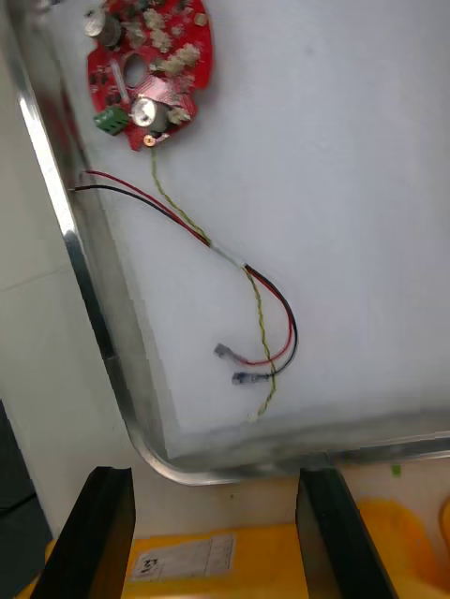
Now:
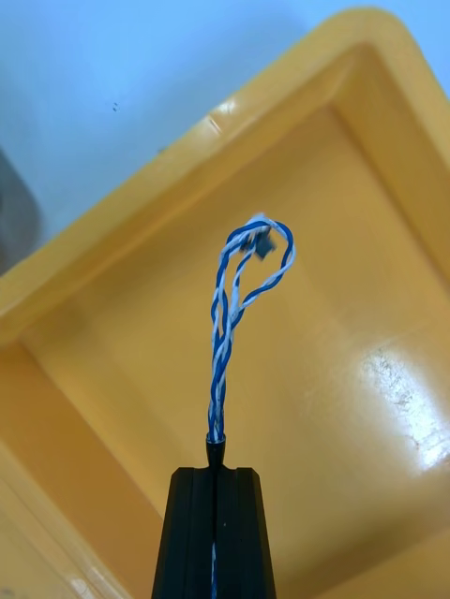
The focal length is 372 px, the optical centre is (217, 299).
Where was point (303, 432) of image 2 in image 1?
out of view
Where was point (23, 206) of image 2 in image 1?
out of view
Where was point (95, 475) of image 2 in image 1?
out of view
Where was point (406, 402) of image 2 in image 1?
out of view
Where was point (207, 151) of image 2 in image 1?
out of view
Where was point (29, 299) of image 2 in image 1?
out of view
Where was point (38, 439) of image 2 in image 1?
out of view
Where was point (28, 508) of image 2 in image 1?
out of view
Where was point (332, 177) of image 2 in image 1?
out of view
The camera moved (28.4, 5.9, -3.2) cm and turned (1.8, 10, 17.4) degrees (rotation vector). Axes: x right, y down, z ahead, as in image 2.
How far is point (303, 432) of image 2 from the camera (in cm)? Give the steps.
In image 1: out of view, so can't triangulate
Estimated depth ≈ 26.5 cm
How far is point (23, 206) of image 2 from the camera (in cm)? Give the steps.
In image 1: out of view, so can't triangulate
Estimated depth ≈ 25.4 cm
